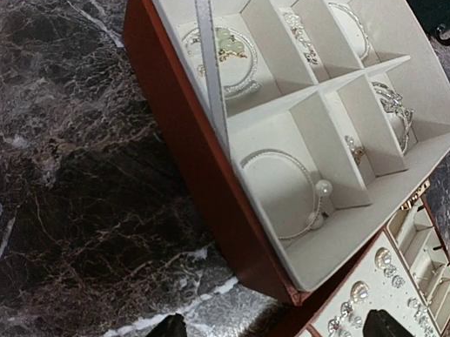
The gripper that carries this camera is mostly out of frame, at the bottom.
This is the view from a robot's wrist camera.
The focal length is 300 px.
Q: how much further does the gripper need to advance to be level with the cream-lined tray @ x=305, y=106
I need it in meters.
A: 0.127 meters
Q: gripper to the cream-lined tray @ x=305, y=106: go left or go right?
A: Right
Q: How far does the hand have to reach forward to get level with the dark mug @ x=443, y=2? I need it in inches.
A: 12.7 inches
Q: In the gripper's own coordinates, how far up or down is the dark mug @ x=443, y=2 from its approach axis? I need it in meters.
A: Up: 0.170 meters
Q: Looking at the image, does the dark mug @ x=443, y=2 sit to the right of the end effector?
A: Yes
